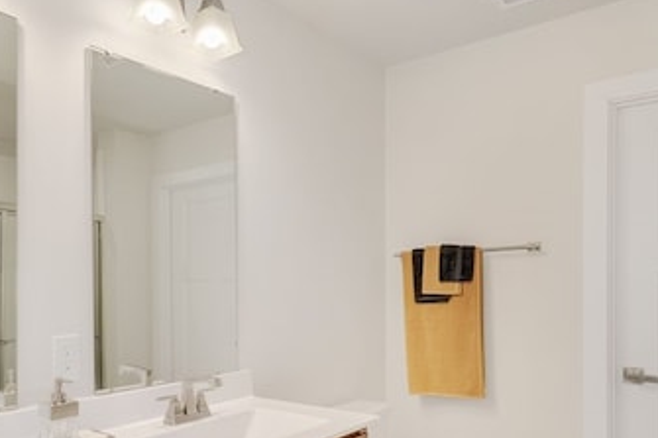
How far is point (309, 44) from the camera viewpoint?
2.56 meters

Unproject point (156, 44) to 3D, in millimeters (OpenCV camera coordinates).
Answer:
(-561, -547, 1840)

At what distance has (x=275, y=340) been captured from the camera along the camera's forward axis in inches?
85.7

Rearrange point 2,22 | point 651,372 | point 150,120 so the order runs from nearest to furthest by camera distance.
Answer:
point 2,22
point 150,120
point 651,372

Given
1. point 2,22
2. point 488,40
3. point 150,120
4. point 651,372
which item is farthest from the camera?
point 488,40

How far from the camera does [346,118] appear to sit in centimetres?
275

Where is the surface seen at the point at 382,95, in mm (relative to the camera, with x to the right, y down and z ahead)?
(253, -613, 3049)

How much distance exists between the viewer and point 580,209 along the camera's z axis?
249 cm

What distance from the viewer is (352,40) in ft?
9.00

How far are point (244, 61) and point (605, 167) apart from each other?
151 cm

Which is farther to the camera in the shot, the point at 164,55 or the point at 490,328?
the point at 490,328

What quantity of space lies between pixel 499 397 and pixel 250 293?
1.30m

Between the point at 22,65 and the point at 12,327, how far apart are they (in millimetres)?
684

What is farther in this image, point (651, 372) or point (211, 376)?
point (651, 372)

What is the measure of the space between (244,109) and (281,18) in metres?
0.48

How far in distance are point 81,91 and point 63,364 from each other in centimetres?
77

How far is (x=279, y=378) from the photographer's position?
217cm

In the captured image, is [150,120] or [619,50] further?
[619,50]

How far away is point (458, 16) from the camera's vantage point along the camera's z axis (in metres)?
2.59

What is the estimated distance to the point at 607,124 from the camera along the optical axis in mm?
2483

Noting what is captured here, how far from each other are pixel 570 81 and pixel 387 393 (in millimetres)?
1641

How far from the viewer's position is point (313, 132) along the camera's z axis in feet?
8.26

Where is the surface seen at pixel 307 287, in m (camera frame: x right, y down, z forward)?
(-0.10, 0.30, 2.39)
